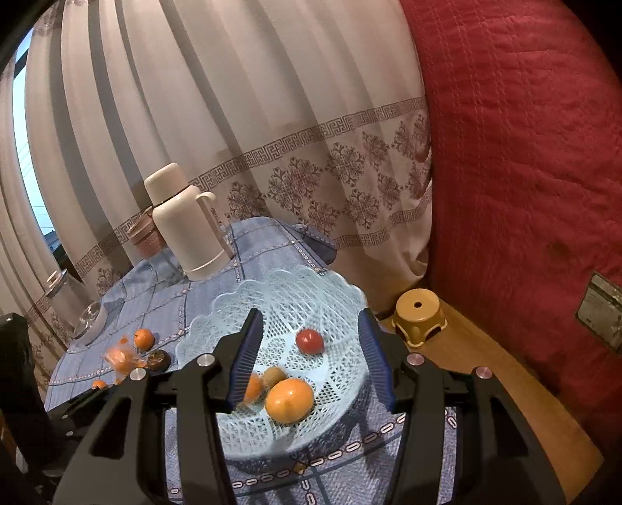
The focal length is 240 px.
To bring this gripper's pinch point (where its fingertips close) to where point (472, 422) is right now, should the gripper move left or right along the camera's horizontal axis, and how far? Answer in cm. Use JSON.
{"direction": "right", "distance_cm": 4.8}

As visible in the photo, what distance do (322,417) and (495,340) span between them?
1.006 metres

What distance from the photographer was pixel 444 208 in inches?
34.64

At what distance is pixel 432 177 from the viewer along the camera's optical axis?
0.887 meters

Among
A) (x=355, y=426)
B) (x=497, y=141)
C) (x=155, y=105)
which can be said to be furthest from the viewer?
(x=497, y=141)

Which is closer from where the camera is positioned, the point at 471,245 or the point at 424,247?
the point at 471,245

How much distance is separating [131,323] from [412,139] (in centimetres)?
105.8

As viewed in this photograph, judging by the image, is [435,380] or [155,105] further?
[155,105]

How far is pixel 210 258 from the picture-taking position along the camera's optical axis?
475 millimetres

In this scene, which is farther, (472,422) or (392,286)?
(392,286)

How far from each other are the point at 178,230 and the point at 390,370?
18.32 inches

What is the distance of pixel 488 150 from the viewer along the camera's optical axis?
1.884ft

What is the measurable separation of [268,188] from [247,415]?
597 mm

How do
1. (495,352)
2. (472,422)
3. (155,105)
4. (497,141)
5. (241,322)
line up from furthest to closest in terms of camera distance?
(495,352) → (497,141) → (155,105) → (241,322) → (472,422)

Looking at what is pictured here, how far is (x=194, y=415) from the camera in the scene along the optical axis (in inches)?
2.01

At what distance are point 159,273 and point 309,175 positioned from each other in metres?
0.545

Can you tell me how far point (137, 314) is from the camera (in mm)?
441

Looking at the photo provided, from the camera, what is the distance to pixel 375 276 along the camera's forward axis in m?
0.952

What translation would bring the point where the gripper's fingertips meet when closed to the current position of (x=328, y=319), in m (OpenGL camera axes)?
(0.022, -0.035, -0.129)

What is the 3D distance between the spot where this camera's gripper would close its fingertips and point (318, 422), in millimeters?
97

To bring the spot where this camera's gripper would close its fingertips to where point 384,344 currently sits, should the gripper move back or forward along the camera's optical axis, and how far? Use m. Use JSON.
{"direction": "back", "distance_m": 0.045}

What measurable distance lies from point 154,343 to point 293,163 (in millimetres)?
625

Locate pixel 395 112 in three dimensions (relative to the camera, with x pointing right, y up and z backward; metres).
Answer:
(0.311, 0.505, -0.704)

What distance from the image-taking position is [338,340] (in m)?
0.235

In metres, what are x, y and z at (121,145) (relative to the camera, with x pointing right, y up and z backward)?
(-0.557, 0.325, -0.496)

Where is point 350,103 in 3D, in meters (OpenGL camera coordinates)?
(0.137, 0.481, -0.646)

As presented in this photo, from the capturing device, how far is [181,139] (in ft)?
1.750
